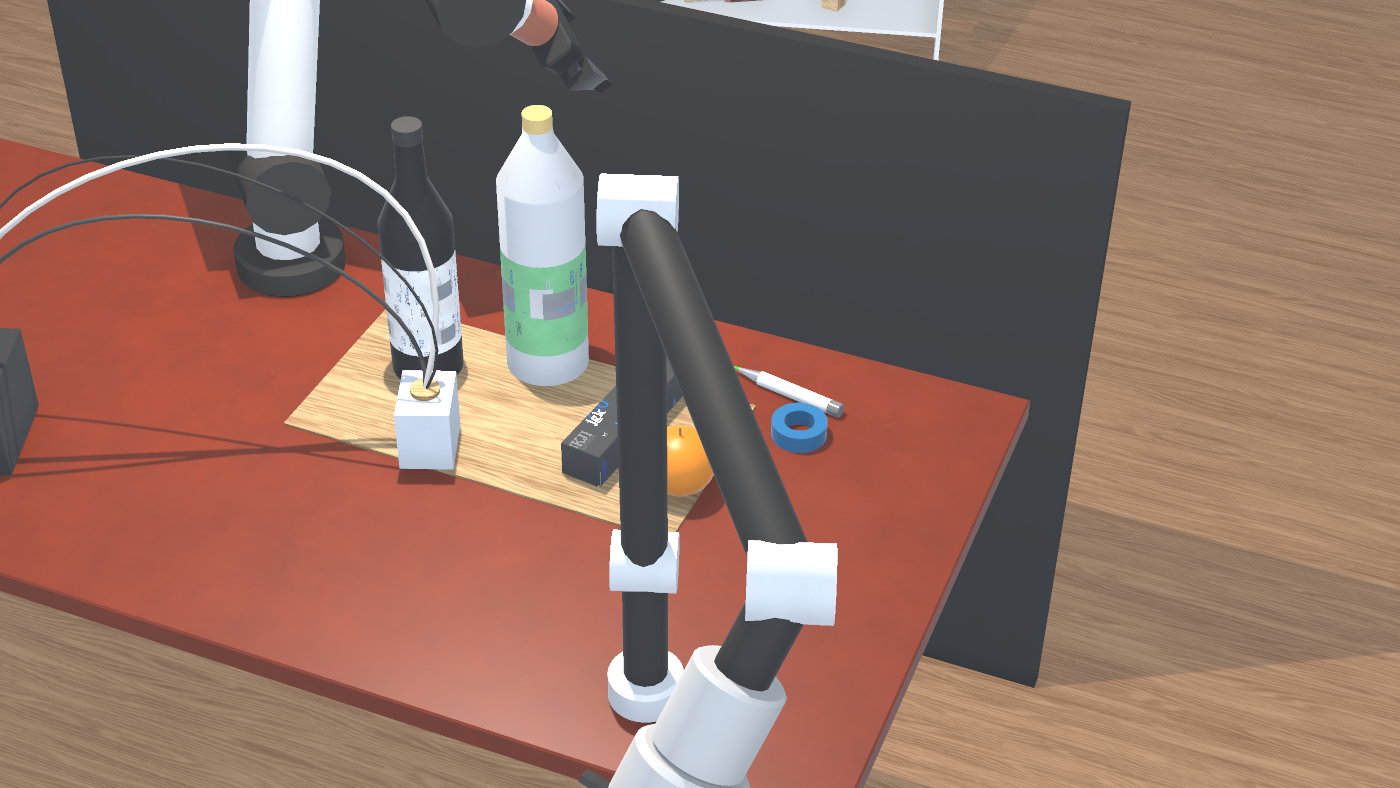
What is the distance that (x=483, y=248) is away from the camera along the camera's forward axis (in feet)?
9.229

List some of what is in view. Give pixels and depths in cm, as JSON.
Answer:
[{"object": "marker", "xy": [793, 391], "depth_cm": 223.8}]

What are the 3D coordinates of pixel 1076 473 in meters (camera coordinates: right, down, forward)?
(0.575, 0.121, 3.253)

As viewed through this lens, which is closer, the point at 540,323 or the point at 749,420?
the point at 749,420

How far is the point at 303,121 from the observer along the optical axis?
2.276m

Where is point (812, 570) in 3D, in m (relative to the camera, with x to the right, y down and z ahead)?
(0.070, 0.110, 1.329)

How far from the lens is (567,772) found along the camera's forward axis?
187.9 centimetres

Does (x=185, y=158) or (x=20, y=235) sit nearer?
(x=20, y=235)

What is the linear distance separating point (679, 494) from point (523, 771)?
32.26 inches

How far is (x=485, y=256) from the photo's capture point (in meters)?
2.820

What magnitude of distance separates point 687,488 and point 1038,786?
0.922m

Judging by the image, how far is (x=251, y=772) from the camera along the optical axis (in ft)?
9.129

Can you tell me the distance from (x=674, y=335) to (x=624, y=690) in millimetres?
524

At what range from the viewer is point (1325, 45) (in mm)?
4253

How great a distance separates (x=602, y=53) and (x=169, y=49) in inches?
25.36

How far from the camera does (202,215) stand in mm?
2497

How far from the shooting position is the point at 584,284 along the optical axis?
2212 mm

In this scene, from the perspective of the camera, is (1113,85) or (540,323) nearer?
(540,323)
